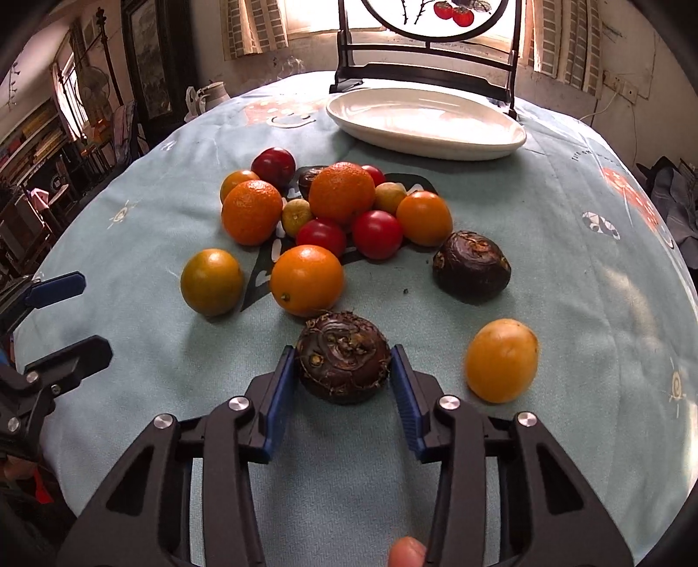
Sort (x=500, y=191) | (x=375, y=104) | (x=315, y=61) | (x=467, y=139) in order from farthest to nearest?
(x=315, y=61) > (x=375, y=104) > (x=467, y=139) > (x=500, y=191)

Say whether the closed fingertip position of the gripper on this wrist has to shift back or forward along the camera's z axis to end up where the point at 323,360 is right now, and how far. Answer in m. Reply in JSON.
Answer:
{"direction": "back", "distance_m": 0.025}

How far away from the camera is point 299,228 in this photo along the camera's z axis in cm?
17.4

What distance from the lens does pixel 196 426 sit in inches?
2.62

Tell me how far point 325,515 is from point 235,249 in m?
0.17

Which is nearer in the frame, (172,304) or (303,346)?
(303,346)

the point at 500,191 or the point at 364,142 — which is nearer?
the point at 500,191

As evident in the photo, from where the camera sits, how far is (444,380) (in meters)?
0.12

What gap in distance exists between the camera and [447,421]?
69 mm

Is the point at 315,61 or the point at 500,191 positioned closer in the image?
the point at 500,191

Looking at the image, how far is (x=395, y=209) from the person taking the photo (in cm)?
17.6

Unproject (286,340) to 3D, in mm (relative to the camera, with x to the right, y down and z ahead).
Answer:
(-31, 30, 138)

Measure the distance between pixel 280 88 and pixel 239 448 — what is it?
68.3 cm

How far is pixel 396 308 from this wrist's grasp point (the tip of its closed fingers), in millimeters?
40

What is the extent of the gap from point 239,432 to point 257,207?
135 millimetres

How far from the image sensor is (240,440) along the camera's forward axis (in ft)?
0.20

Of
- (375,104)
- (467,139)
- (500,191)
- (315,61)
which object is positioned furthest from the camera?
(315,61)

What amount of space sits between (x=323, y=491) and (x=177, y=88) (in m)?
1.72

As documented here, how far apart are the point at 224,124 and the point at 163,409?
0.42m

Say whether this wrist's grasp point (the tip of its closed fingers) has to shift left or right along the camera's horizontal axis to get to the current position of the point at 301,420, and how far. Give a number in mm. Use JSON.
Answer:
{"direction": "left", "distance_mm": 22}

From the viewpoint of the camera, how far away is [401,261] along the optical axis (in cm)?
16.7

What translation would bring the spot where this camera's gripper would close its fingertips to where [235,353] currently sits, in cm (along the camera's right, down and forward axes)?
(-6.1, 0.1, 0.5)

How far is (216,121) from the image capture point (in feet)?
1.19

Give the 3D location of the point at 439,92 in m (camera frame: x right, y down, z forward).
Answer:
(0.155, -0.318, 0.341)

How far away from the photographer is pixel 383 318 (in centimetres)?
14.4

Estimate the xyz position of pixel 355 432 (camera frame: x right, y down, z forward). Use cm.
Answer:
(0.4, 6.6, 10.7)

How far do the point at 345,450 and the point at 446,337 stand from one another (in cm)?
7.7
